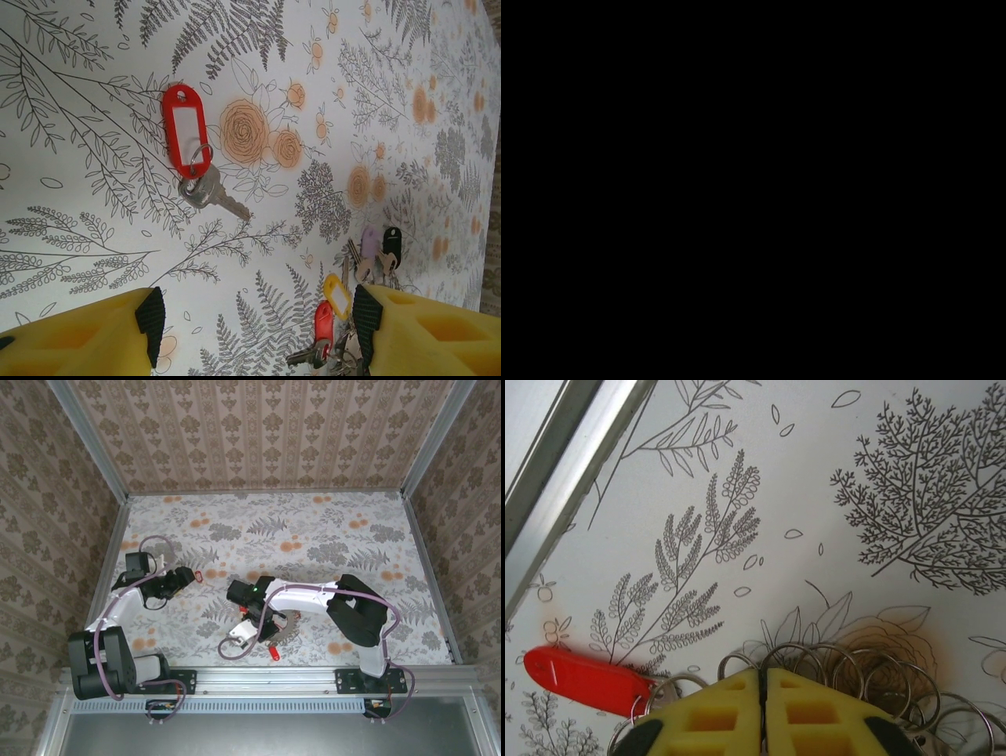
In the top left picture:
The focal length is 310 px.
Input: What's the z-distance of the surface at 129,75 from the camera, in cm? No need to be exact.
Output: 14cm
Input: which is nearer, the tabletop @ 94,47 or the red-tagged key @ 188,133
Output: the tabletop
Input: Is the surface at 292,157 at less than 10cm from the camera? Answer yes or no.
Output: no
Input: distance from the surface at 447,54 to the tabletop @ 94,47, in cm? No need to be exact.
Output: 48cm
